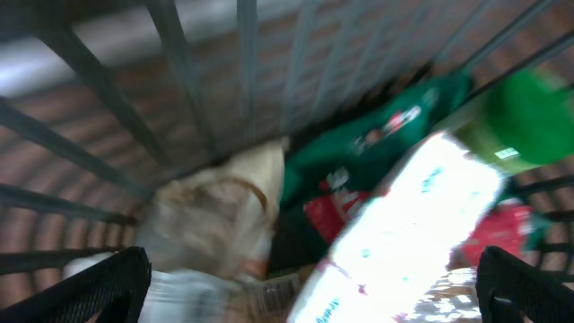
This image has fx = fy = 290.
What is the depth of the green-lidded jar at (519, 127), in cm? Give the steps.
True size: about 6.4 cm
Edges: (494, 85), (541, 165)
Apparent size = sqrt((541 - 494)^2 + (165 - 85)^2) = 93 px
Distance = focal length * true size / apparent size = 290 * 6.4 / 93 = 20.0 cm
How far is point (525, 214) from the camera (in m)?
0.256
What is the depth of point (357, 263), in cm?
19.1
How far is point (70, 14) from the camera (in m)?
0.098
